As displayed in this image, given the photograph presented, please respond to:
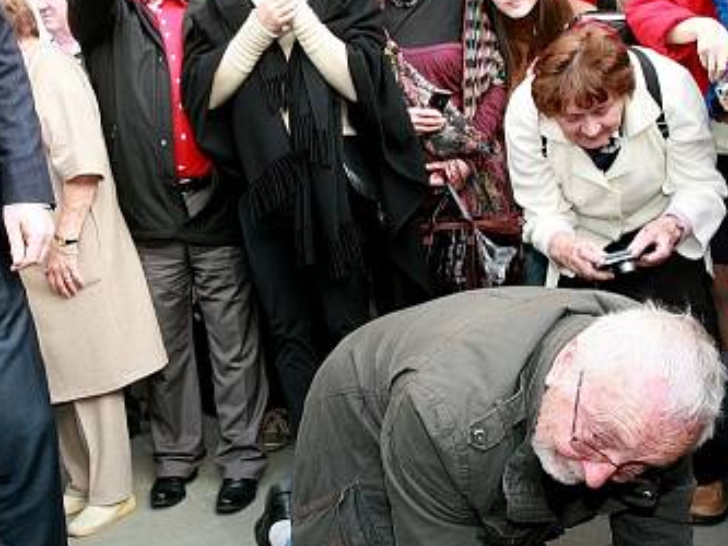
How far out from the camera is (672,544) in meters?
1.90

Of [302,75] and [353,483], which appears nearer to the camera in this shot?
[353,483]

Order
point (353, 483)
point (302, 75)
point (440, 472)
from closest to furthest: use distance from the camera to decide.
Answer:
point (440, 472) → point (353, 483) → point (302, 75)

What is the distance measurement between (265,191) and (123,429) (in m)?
0.93

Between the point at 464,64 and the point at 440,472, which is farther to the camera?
the point at 464,64

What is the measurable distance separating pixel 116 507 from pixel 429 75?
68.1 inches

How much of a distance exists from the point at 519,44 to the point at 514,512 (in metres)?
1.87

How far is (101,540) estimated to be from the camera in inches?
118

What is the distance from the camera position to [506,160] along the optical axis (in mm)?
3164

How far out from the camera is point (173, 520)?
312cm

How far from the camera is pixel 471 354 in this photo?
1783 mm

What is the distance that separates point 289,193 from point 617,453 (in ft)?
5.25

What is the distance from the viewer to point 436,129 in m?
3.09

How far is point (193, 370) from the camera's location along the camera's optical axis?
3361 millimetres

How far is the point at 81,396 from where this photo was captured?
9.90 ft

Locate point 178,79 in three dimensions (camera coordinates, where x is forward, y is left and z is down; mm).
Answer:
(3173, 612, -634)

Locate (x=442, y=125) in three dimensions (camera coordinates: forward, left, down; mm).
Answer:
(3092, -241, -462)

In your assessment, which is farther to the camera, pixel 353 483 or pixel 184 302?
pixel 184 302

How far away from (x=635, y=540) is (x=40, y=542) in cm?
118

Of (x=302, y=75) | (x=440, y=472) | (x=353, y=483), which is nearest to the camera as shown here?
(x=440, y=472)

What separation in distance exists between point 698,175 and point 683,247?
20 cm

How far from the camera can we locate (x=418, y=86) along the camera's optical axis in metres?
3.12

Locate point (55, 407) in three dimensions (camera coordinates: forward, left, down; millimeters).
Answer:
(3169, 1020, 443)
